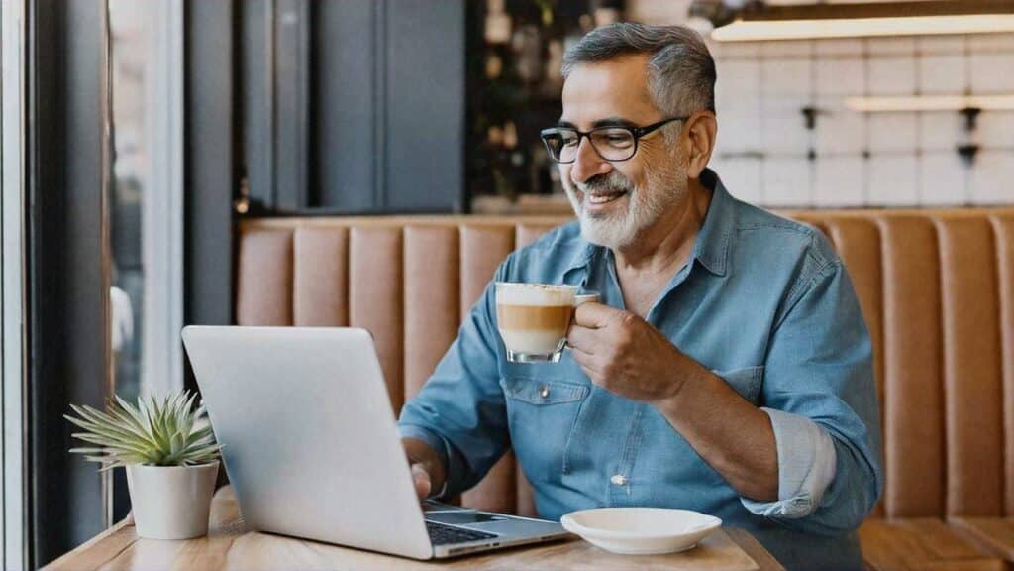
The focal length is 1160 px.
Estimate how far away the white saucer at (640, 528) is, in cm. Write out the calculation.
Edge pixels: (560, 523), (722, 523)
Physical size ≈ 20.1 cm
Size in pixels = 722 - 560 = 162 px
Depth = focal length × physical size / size in pixels = 1160 × 20.1 / 162 = 143.9 cm
